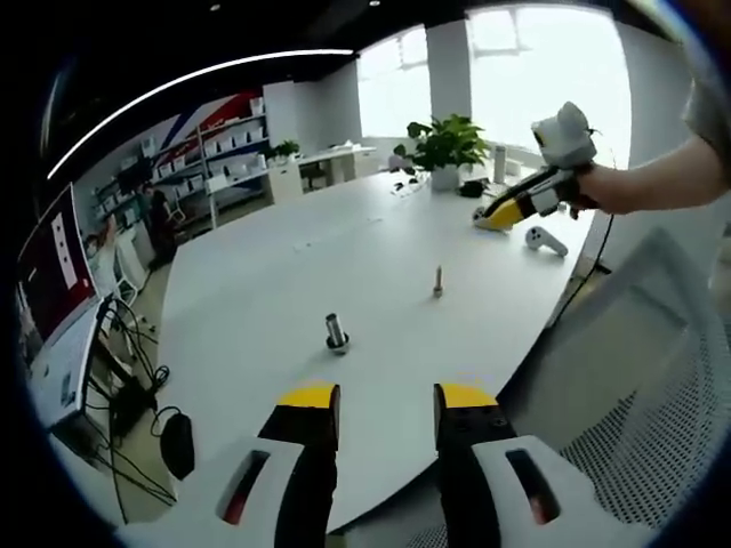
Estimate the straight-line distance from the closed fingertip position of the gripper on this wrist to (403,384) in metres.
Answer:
0.20

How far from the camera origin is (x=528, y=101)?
1.67 meters

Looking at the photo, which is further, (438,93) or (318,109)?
(318,109)

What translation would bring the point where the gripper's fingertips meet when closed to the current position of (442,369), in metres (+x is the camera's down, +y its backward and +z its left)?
(0.077, -0.188, -0.085)

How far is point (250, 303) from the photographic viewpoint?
46.2 cm

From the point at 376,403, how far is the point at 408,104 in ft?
12.88

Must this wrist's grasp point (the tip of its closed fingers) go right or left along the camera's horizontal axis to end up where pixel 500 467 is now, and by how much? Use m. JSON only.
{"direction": "right", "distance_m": 0.036}

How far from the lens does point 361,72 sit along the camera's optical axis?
3282 millimetres

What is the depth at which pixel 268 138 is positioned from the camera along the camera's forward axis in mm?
4218

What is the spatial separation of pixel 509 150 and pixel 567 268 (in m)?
2.35

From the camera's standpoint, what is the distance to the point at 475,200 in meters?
0.89

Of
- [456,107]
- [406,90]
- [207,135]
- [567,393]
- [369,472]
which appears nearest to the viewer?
[369,472]

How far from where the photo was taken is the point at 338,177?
3498mm

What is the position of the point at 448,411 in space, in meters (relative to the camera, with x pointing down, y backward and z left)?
(0.053, -0.083, -0.026)

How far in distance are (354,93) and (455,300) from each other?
4.89 m

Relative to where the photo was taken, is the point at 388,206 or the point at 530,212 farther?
the point at 388,206

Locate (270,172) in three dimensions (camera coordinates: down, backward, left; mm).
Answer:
(-1275, -2522, 1379)

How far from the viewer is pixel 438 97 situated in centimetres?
234.8

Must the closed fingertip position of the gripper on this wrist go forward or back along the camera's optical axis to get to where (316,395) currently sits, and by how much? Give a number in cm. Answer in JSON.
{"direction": "back", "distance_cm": 3.4}

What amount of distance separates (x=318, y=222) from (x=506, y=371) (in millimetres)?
718

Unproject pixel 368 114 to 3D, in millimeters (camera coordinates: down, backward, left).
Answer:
(-2970, -3692, 275)

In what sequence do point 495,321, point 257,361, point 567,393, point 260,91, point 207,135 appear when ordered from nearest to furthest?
point 567,393 < point 257,361 < point 495,321 < point 207,135 < point 260,91

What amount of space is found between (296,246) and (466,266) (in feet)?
1.51

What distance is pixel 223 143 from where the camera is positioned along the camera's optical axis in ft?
11.73

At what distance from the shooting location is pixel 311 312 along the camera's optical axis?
1.409 feet

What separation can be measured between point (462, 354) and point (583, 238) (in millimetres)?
673
